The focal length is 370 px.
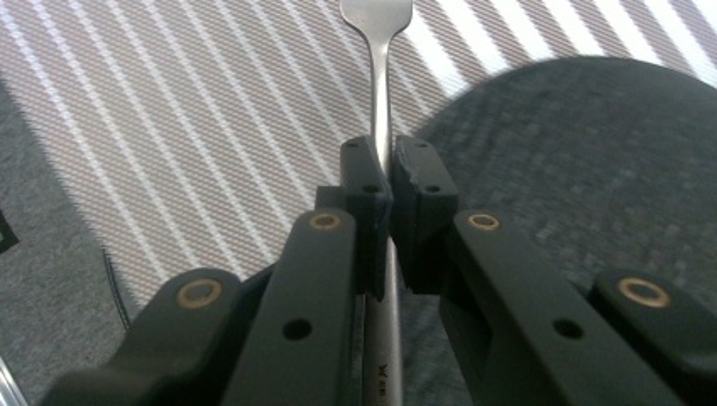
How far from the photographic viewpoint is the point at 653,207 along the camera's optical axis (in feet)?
0.483

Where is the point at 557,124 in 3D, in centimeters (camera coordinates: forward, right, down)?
(14.5, 8.0, -3.1)

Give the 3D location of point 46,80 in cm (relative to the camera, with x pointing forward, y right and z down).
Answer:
(14.3, -12.2, -4.8)

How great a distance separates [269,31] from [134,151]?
74 mm

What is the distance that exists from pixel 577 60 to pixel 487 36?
0.040m

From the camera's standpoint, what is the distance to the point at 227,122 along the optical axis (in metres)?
0.149

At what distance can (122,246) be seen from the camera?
0.140m

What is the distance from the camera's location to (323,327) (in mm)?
54

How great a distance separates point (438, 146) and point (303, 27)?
0.079 meters

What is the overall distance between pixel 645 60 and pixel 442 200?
164 mm

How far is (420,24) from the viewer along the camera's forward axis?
16.4 centimetres

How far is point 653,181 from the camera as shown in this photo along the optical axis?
0.148 meters

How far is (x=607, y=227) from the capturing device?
0.479 feet

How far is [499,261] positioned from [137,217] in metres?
0.134

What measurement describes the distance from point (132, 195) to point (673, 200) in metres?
0.217

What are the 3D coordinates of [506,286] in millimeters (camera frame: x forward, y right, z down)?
(61, 25, 14)

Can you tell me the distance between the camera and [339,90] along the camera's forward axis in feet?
0.512

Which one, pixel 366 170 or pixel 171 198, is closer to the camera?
pixel 366 170

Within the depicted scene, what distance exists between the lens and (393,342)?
3.66 inches

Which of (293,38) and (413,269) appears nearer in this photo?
(413,269)

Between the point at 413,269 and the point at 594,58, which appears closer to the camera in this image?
the point at 413,269
